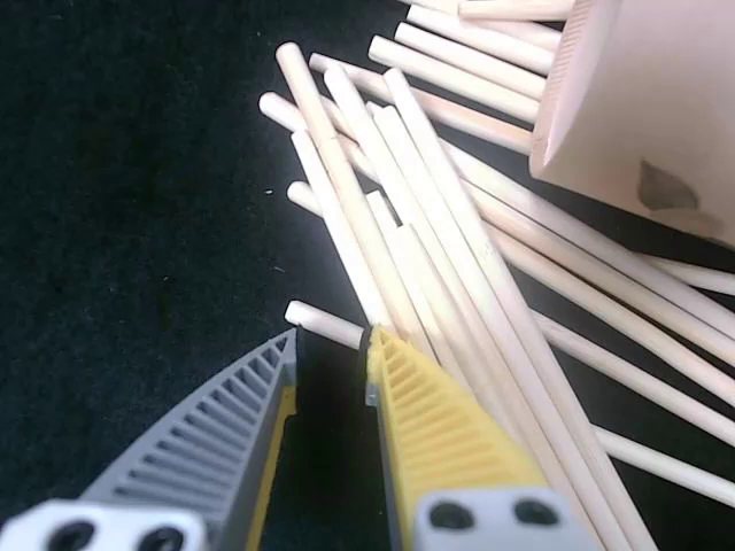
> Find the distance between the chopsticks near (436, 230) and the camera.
~142mm
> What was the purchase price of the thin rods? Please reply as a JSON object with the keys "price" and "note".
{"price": null, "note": "The price cannot be determined from the photo."}
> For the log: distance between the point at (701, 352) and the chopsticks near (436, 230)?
~82mm
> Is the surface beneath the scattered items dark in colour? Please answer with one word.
Yes
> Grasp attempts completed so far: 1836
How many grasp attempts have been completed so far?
A total of 1836 grasp attempts have been completed so far.
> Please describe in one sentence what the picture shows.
Two ribbed gripper fingers, one grey and one yellow, are positioned near a pile of thin, pale sticks on a black surface, with a pale tan object at the upper right.
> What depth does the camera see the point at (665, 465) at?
~136mm
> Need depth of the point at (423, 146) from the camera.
~145mm
